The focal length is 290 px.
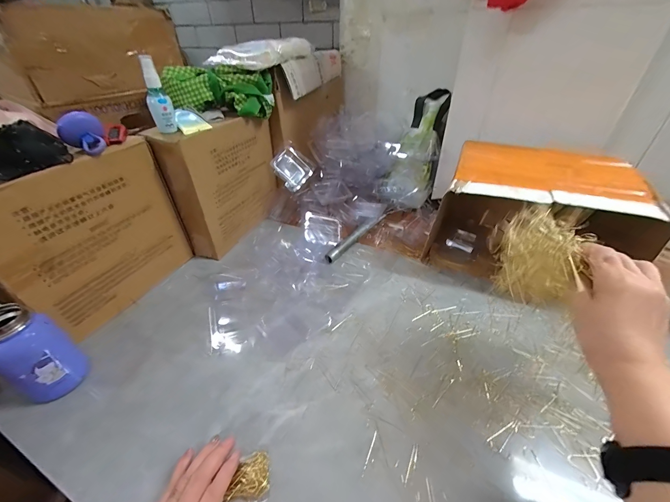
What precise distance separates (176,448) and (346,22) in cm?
107.5

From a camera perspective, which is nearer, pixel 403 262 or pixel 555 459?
pixel 555 459

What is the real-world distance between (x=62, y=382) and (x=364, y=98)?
98.5cm

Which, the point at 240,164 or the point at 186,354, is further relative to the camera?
the point at 240,164

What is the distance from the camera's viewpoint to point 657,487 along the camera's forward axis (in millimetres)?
197

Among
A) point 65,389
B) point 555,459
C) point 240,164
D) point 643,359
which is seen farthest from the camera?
point 240,164

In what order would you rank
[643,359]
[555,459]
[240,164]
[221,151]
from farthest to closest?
[240,164] > [221,151] > [555,459] > [643,359]

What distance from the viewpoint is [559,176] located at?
55.5 centimetres

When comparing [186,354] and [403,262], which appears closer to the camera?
[186,354]

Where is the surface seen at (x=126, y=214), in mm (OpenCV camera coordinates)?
(-382, -67, 529)

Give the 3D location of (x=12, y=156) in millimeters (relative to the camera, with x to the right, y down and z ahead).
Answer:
(-435, -128, 390)

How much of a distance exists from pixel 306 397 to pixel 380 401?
10.6 centimetres

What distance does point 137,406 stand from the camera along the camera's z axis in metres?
0.417

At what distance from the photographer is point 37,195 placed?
40.2cm

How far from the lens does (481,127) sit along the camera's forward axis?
727 mm

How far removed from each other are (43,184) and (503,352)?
73.8 centimetres

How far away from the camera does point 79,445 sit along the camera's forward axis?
1.245ft

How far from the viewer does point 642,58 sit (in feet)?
1.795

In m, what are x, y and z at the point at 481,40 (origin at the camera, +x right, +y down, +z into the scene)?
(0.327, -0.468, 0.644)

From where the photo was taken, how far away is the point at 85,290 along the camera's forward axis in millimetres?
495

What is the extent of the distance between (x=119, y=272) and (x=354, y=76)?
847 mm

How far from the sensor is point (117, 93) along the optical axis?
66.0cm

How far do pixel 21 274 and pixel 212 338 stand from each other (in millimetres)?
279
